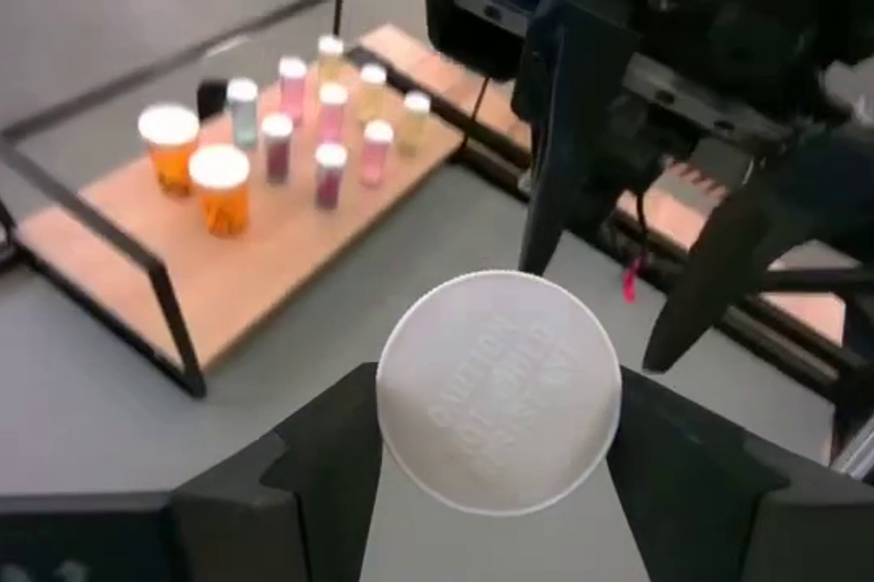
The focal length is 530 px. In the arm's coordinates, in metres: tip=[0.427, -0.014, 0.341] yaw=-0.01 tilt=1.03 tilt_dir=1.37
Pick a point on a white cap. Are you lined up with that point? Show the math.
White cap: at (500, 393)
Going straight down, the gripper lands at: (493, 387)
Offset right in the image ≈ -0.005 m
Offset up in the image ≈ -0.008 m
Image right, in the arm's axes = (cos(yaw), sin(yaw)) = (cos(-0.01), sin(-0.01)) = (1.000, -0.010)
Image up, in the arm's axes = (-sin(yaw), cos(yaw)) = (0.010, 1.000)
Move = offset right · image right + offset up · image up = -0.005 · (1.000, -0.010) + (-0.008) · (0.010, 1.000) = (-0.005, -0.008) m
Target = tip + move = (0.427, -0.014) + (-0.005, -0.008) = (0.422, -0.022) m
Distance to move = √((-0.005)² + (-0.008)²) = 0.009 m
Lined up (within 0.02 m)? 0.009 < 0.02, so yes
